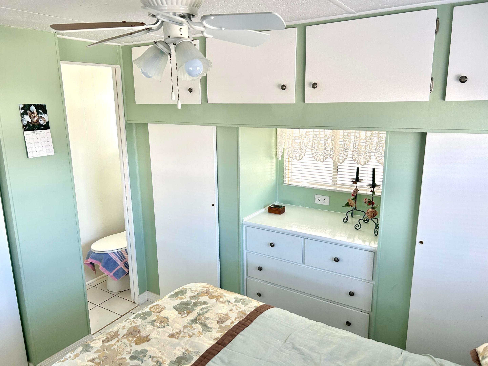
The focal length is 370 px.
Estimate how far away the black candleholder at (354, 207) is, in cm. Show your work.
Edge pixels: (358, 181), (345, 222)
Physical span ≈ 29.3 cm
Apparent span = √((358 - 345)² + (222 - 181)²) = 43 px
Depth = focal length · physical span / apparent span = 370 · 29.3 / 43 = 252.1 cm
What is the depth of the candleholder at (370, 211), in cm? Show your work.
Edge pixels: (373, 187), (359, 229)
Physical span ≈ 27.4 cm
Apparent span = √((373 - 359)² + (229 - 187)²) = 44 px
Depth = focal length · physical span / apparent span = 370 · 27.4 / 44 = 230.4 cm
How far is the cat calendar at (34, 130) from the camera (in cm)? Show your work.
Edge pixels: (32, 103), (40, 156)
Physical span ≈ 32.9 cm
Apparent span = √((40 - 32)² + (156 - 103)²) = 54 px
Depth = focal length · physical span / apparent span = 370 · 32.9 / 54 = 225.4 cm
